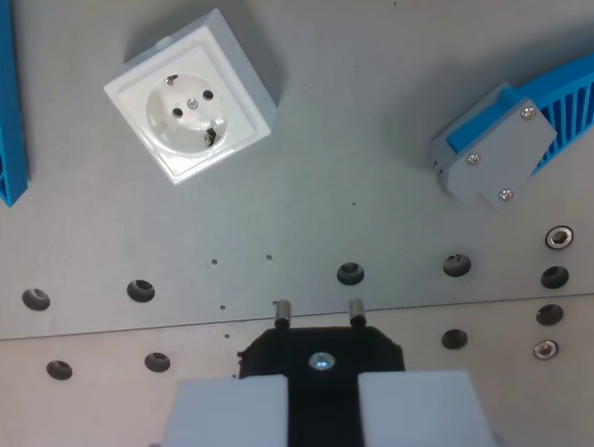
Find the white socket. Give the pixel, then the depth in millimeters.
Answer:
(194, 95), 320 millimeters

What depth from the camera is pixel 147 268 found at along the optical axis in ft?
1.339

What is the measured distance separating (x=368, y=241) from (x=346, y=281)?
3.3 cm

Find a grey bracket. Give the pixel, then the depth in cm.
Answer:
(488, 156), 32.8 cm

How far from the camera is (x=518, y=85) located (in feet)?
1.157

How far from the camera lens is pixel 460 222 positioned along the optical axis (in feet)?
1.294

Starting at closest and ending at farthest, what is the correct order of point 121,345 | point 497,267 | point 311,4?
point 311,4 < point 497,267 < point 121,345

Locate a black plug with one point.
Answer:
(322, 351)

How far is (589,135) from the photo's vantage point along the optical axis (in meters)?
0.368

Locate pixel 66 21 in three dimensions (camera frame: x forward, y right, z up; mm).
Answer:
(336, -124, 108)

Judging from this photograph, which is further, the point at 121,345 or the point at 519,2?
the point at 121,345

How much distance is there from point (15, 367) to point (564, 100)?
399 millimetres

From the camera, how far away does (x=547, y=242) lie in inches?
15.83

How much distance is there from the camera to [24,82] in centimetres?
35.1

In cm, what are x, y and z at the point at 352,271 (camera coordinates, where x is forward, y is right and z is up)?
(41.0, 3.7, -3.2)

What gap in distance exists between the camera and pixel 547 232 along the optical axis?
39.9cm

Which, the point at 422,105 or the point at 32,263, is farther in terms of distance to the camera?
the point at 32,263

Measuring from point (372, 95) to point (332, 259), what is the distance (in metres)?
0.112

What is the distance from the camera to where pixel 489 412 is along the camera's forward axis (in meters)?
0.471
